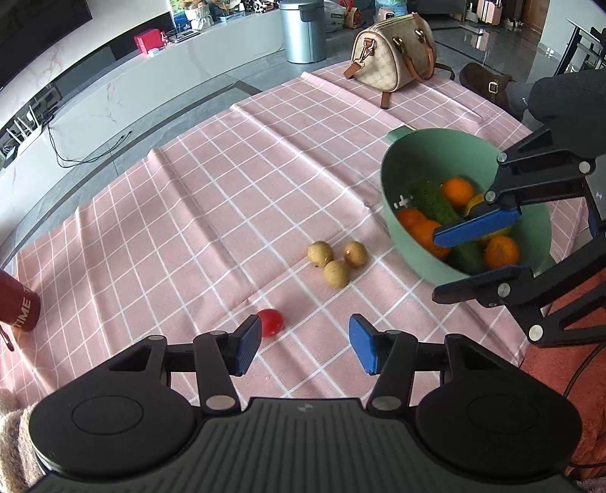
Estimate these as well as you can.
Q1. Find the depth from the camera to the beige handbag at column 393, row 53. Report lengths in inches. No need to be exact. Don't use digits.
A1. Fifteen inches.

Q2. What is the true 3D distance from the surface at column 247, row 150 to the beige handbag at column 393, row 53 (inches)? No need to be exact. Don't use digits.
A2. Twelve inches.

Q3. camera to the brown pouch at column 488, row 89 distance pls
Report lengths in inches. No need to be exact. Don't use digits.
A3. Twenty-three inches.

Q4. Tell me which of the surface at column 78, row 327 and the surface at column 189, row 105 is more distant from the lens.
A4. The surface at column 189, row 105.

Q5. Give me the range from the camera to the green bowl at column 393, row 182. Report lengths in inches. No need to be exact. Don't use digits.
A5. Eleven inches.

